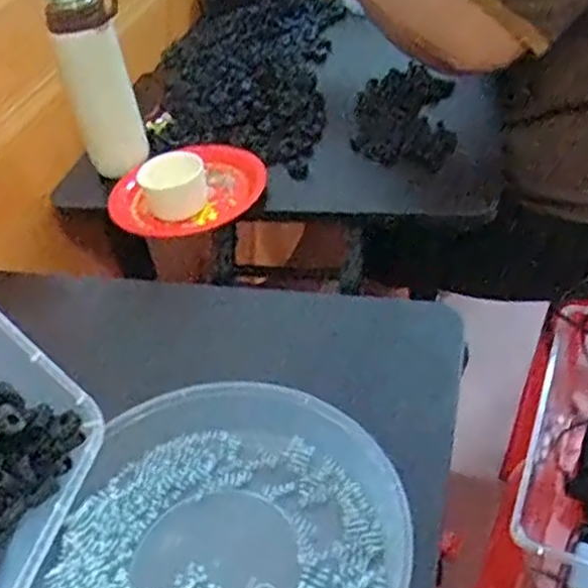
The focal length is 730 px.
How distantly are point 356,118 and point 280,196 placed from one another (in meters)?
0.147

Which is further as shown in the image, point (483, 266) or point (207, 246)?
point (483, 266)

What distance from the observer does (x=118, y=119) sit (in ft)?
2.640

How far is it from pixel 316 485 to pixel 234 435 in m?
0.073

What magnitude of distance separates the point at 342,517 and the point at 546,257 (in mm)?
670

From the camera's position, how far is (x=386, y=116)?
827mm

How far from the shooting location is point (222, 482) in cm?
50.3

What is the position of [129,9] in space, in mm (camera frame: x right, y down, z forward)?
(-241, -417, 1058)

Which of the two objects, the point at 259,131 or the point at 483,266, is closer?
the point at 259,131

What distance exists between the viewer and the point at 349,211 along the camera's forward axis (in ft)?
2.527

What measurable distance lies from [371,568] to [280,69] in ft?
2.304

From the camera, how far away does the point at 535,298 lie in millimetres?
1116

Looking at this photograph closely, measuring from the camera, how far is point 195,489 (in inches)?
19.72

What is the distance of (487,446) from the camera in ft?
4.367

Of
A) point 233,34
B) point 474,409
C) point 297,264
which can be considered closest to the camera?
point 297,264

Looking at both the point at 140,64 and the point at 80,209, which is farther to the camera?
the point at 140,64

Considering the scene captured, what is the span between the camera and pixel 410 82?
92.5cm

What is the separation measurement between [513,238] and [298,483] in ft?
1.998

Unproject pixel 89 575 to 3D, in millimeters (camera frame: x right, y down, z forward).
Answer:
(-128, 176, 460)

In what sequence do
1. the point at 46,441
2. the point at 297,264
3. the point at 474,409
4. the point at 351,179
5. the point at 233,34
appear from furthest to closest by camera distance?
the point at 474,409, the point at 233,34, the point at 297,264, the point at 351,179, the point at 46,441

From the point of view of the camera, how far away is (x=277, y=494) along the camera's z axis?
1.613ft

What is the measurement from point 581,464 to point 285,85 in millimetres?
564

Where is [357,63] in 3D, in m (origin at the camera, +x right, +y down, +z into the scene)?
(0.090, -0.325, 1.026)
